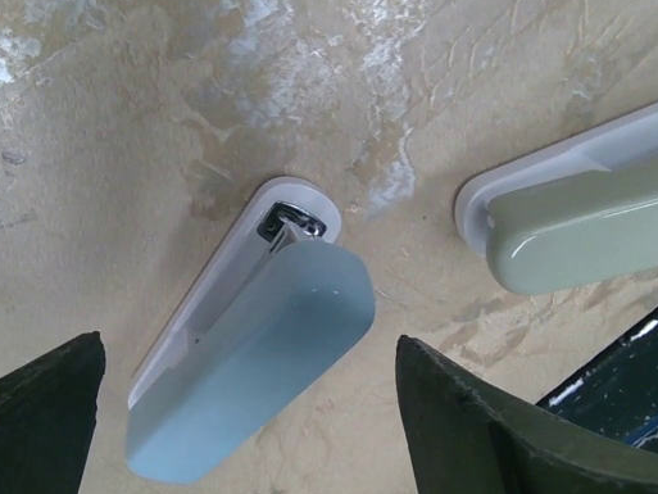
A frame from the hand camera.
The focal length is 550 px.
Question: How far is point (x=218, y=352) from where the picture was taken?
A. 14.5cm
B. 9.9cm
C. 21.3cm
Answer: A. 14.5cm

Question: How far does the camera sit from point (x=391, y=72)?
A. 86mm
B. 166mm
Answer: B. 166mm

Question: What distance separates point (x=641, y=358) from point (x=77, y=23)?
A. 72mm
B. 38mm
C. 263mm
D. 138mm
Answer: C. 263mm

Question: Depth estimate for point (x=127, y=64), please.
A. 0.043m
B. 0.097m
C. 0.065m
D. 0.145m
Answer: D. 0.145m

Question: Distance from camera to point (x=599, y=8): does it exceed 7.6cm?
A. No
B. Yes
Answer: B. Yes

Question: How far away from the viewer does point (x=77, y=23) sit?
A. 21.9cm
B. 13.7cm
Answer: B. 13.7cm

